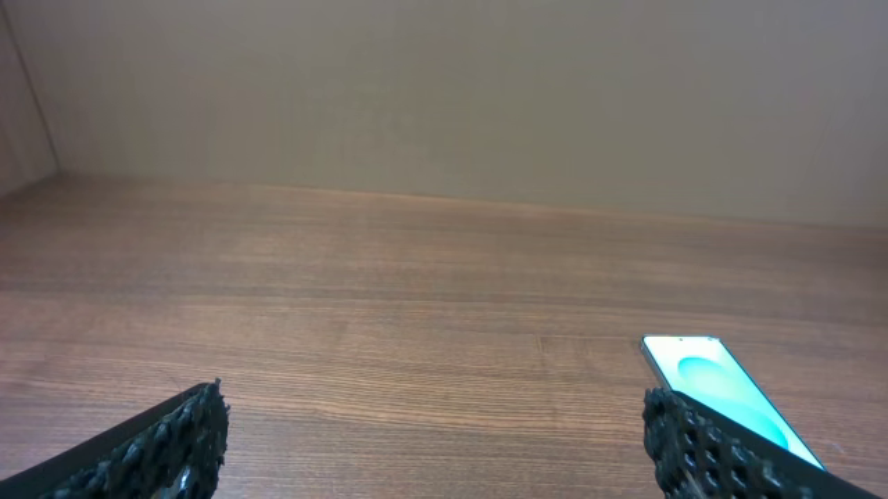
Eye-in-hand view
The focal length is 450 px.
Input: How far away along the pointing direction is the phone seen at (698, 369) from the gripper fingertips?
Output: Roughly 20.2 cm.
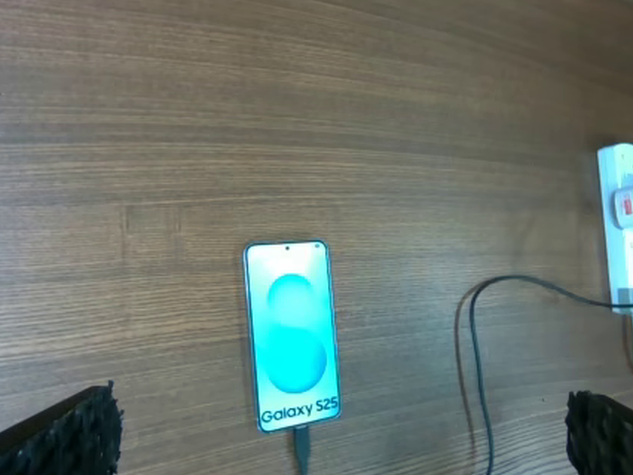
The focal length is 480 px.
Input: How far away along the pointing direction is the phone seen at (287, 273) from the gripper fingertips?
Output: Roughly 26.5 cm.
